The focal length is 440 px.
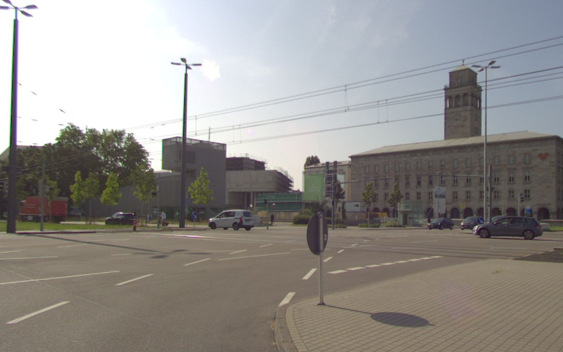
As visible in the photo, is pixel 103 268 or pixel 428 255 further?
pixel 428 255

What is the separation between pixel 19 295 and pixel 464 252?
46.7ft

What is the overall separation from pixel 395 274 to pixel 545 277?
122 inches

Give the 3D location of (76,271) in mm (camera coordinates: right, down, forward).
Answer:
(-4969, 2291, 11140)

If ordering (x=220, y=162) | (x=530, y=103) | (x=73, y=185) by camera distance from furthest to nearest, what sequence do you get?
1. (x=73, y=185)
2. (x=220, y=162)
3. (x=530, y=103)

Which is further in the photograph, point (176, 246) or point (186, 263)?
point (176, 246)

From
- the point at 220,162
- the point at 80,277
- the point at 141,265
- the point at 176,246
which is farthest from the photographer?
the point at 220,162

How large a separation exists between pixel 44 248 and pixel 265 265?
1041 cm

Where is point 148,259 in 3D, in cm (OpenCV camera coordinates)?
(-401, 248, 1372)

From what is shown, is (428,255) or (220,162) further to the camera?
(220,162)

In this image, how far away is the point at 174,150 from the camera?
72113 mm

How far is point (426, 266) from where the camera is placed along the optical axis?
448 inches

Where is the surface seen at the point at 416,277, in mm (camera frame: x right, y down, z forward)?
(2802, 2031, 8764)

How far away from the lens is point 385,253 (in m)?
15.4

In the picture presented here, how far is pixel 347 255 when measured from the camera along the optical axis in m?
14.6

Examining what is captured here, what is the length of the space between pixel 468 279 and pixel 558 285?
157 cm

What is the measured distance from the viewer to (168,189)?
72725 mm

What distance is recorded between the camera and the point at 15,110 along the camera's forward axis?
99.6 ft

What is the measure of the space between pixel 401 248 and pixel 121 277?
1144 cm

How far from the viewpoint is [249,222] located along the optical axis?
38177mm

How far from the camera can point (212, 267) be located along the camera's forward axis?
454 inches

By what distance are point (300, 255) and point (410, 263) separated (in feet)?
12.5

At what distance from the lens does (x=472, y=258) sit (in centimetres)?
1349
